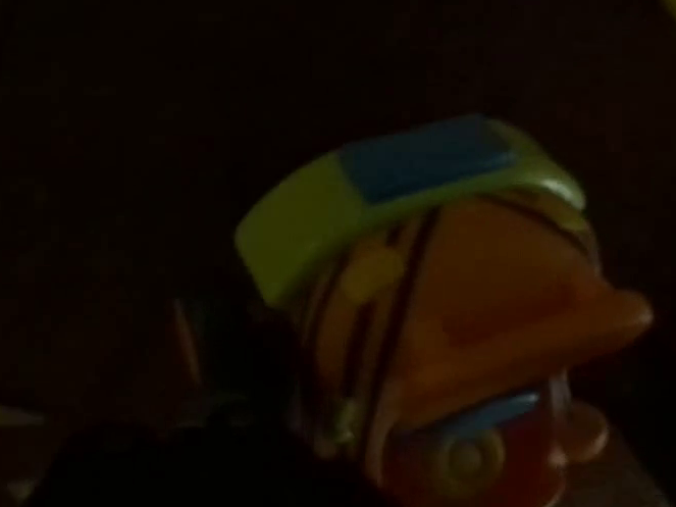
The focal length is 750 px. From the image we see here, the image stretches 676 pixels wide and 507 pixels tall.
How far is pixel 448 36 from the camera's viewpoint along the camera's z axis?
199 millimetres

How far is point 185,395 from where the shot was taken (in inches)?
9.54

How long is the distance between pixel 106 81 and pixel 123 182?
2.9cm

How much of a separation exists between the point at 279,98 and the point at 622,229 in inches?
4.26

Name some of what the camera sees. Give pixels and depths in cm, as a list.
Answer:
- glossy orange-and-red toy car (450, 331): 13.9 cm

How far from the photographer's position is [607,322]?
5.51 inches

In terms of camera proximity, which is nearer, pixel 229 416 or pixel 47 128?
pixel 229 416

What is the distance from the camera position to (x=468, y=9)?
19.6cm

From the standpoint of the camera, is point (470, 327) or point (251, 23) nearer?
point (470, 327)

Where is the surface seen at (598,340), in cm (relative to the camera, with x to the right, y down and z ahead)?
(4.8, 1.6, 14.1)

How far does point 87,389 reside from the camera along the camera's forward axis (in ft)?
0.792

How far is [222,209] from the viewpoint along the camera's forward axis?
0.217 metres

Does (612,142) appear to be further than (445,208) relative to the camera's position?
Yes

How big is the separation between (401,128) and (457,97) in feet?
0.056

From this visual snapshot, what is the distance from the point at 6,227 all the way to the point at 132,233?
3.6 cm

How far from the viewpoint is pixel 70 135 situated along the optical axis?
0.675 ft

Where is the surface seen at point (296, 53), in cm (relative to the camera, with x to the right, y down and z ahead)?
(-1.1, -5.3, 19.9)

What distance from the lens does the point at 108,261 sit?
0.730 ft
